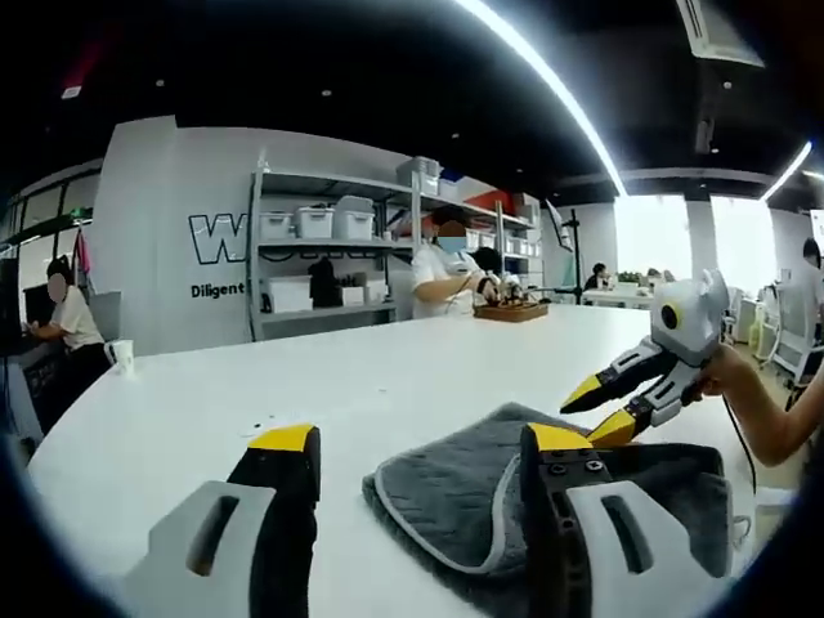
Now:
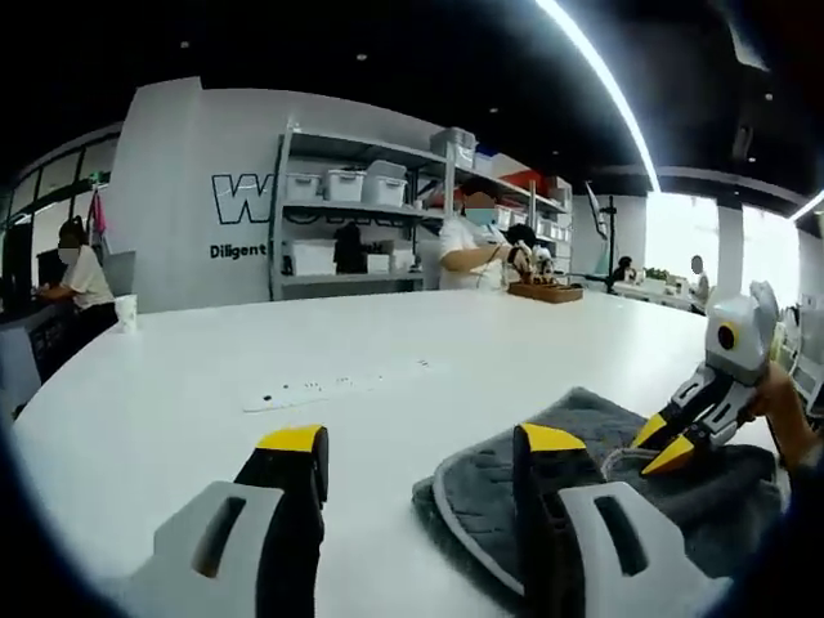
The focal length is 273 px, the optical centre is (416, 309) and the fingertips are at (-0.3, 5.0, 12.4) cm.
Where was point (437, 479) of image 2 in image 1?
[377, 475]
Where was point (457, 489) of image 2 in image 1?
[393, 482]
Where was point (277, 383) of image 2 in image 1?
[264, 413]
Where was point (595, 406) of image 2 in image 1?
[524, 417]
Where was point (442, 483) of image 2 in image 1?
[381, 478]
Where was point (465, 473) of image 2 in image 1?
[400, 470]
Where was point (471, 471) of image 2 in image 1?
[405, 470]
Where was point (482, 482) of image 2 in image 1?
[412, 477]
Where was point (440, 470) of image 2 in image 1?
[381, 468]
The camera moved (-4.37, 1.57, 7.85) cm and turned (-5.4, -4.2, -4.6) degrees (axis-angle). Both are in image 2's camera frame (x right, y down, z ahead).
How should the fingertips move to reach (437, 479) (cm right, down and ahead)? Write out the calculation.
In image 1: (377, 475)
Lens distortion: too large to triangulate
Estimated depth ~ 15.6 cm
Right of the camera ~ 1.4 cm
Down from the camera ~ 11.4 cm
From the fingertips = (right, down, depth) - fingertips = (1.4, 11.4, 15.6) - (-0.3, 5.0, 12.4) = (1.7, 6.4, 3.2) cm
Between the fingers? no
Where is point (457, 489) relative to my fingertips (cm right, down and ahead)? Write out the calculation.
In image 1: (393, 482)
Lens distortion: too large to triangulate
Estimated depth ~ 15.1 cm
Right of the camera ~ 2.7 cm
Down from the camera ~ 12.0 cm
From the fingertips = (right, down, depth) - fingertips = (2.7, 12.0, 15.1) - (-0.3, 5.0, 12.4) = (3.0, 7.0, 2.7) cm
Between the fingers? no
